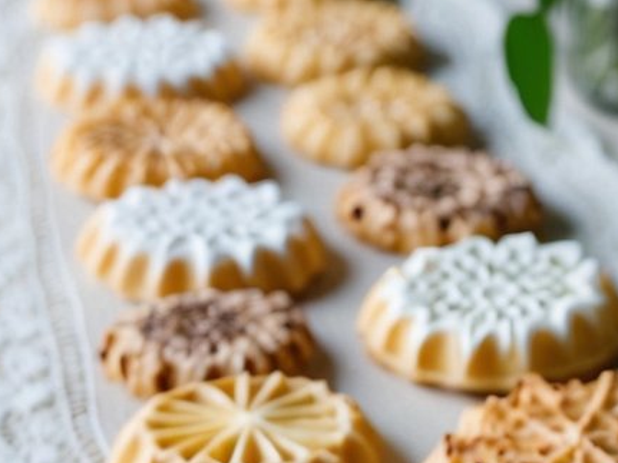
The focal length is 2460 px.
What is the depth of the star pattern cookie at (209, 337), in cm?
65.7
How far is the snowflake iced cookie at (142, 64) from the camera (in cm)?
80.0
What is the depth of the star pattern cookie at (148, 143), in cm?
75.1
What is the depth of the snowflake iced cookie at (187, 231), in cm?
69.9
